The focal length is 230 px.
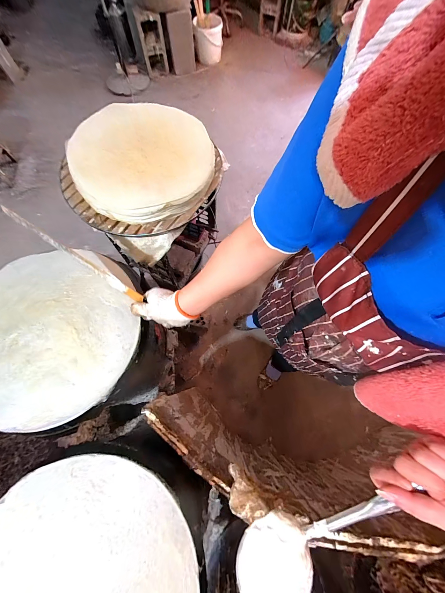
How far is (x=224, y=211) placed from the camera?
5.574 feet

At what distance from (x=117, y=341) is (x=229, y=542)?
0.671 m

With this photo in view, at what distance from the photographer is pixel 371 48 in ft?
0.441

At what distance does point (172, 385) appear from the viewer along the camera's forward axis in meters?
1.057

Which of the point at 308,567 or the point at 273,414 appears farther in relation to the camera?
the point at 273,414

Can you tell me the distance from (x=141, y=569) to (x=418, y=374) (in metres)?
0.491

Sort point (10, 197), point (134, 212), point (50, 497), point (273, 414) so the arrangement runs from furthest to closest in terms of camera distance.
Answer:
point (10, 197)
point (273, 414)
point (134, 212)
point (50, 497)

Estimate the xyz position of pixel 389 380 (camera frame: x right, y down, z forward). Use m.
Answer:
(0.186, 0.094, 0.260)

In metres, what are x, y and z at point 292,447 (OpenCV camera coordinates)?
(0.354, 0.770, 1.190)

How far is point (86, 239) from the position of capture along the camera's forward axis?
161.1 centimetres

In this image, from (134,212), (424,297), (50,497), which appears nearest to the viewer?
(424,297)

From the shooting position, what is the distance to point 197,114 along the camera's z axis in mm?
2035

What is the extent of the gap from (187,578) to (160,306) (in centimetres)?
43.8

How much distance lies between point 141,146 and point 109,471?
783mm

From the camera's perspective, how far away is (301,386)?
1.260 meters

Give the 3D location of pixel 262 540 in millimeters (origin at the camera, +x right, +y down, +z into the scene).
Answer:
(50, 306, 293)

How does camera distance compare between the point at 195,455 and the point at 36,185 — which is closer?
the point at 195,455

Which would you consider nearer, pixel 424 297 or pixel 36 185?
pixel 424 297

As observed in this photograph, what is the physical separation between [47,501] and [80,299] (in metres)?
0.360

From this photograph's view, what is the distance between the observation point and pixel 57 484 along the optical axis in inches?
15.85

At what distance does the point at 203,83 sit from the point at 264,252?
264.0 centimetres

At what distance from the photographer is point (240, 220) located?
69.41 inches

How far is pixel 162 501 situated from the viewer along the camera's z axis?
39.7cm
